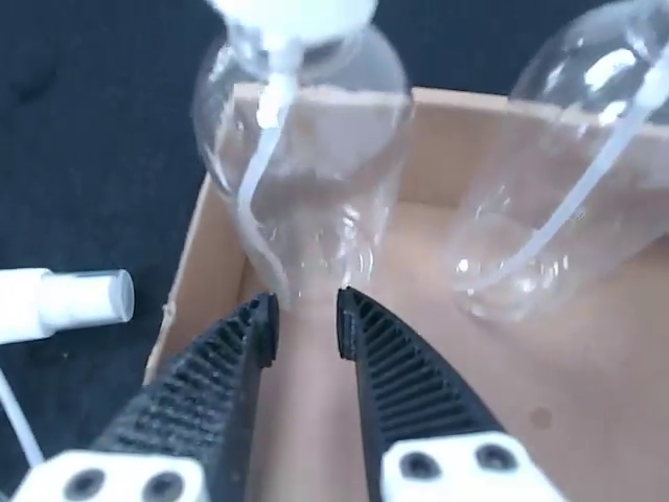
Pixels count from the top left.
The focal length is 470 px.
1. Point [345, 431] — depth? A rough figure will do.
146mm
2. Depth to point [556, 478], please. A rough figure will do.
138mm
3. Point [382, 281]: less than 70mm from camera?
no
